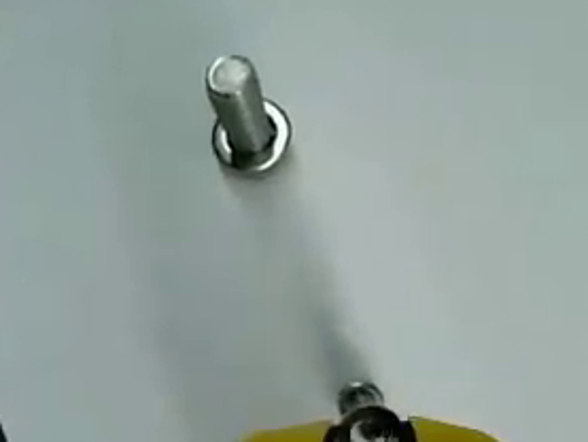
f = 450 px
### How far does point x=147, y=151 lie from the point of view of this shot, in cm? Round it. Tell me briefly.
The depth of point x=147, y=151 is 23 centimetres.

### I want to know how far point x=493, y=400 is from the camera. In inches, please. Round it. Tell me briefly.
Point x=493, y=400 has a depth from the camera of 7 inches.

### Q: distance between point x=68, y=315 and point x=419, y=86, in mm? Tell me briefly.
The 3D distance between point x=68, y=315 and point x=419, y=86 comes to 218 millimetres.

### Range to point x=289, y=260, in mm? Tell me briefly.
The depth of point x=289, y=260 is 206 millimetres.

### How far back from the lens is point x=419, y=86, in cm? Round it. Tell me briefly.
The z-distance from the camera to point x=419, y=86 is 23 centimetres.

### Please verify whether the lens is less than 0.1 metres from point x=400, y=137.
Nope.

